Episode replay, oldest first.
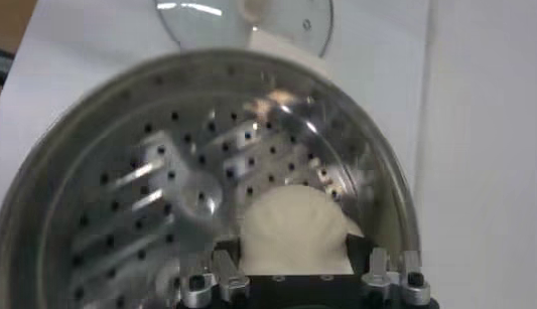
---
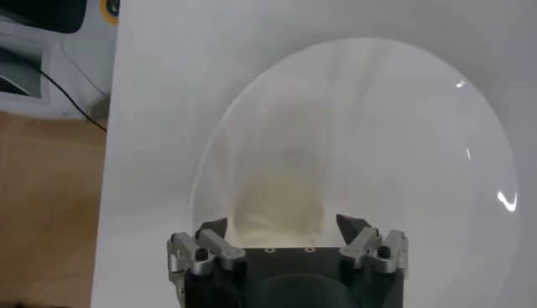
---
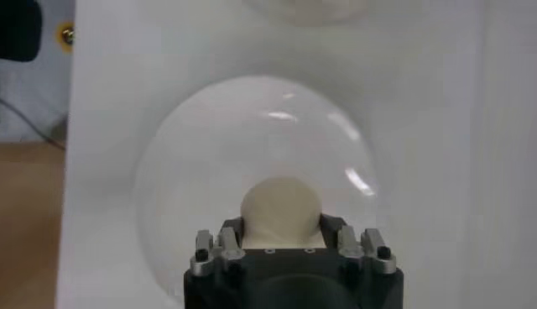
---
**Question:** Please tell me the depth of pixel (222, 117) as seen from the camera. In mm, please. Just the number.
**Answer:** 340

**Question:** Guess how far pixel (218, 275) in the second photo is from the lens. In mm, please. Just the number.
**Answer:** 145

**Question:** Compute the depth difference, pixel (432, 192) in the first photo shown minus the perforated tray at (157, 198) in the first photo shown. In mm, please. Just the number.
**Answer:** 260

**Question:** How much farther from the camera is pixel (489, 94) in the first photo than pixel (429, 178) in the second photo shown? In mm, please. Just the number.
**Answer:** 221

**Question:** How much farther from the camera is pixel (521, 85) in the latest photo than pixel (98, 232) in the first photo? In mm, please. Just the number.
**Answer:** 213

